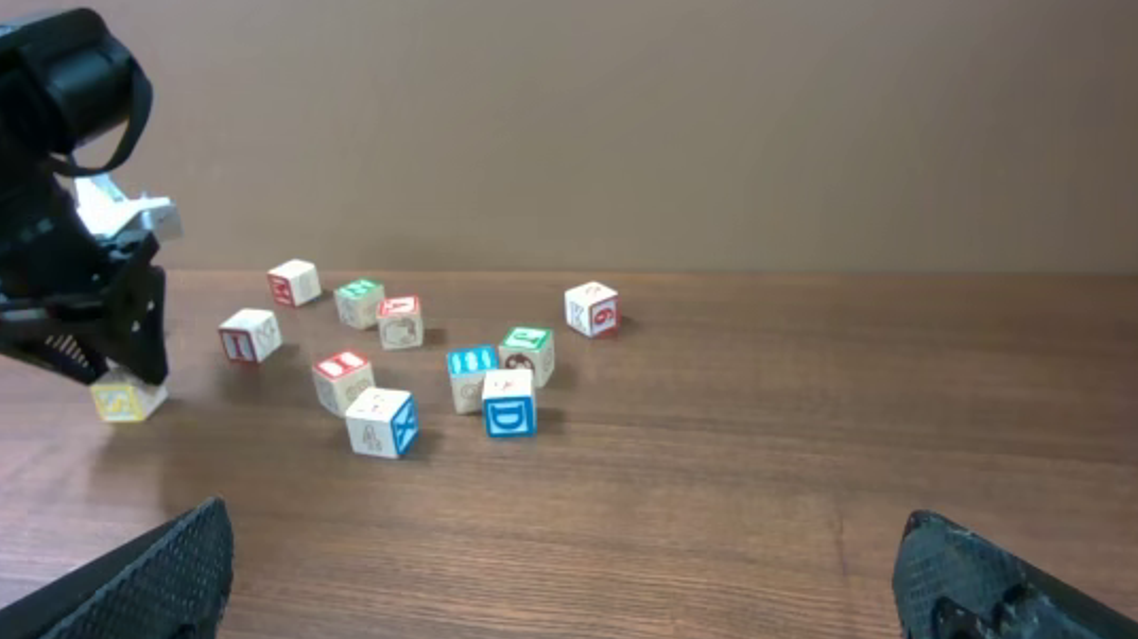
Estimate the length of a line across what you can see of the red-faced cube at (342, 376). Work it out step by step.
Physical span ≈ 3.8 cm
Edge pixels: (321, 399), (360, 357)
Apparent span = √((360 − 321)² + (399 − 357)²) = 57 px
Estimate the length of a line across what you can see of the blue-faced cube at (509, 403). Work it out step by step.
Physical span ≈ 3.9 cm
Edge pixels: (509, 370), (509, 436)
Apparent span = 436 − 370 = 66 px
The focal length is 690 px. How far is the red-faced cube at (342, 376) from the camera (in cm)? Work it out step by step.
Distance = focal length × physical span ÷ apparent span = 690 × 3.8 ÷ 57 = 46.0 cm
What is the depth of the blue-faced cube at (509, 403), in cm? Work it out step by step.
Distance = focal length × physical span ÷ apparent span = 690 × 3.9 ÷ 66 = 40.8 cm
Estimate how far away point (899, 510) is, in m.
0.34
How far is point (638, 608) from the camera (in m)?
0.30
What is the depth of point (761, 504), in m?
0.35
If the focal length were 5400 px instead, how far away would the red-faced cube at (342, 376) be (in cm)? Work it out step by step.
Distance = focal length × physical span ÷ apparent span = 5400 × 3.8 ÷ 57 = 360.0 cm
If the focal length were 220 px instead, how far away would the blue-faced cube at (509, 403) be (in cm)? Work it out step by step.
Distance = focal length × physical span ÷ apparent span = 220 × 3.9 ÷ 66 = 13.0 cm
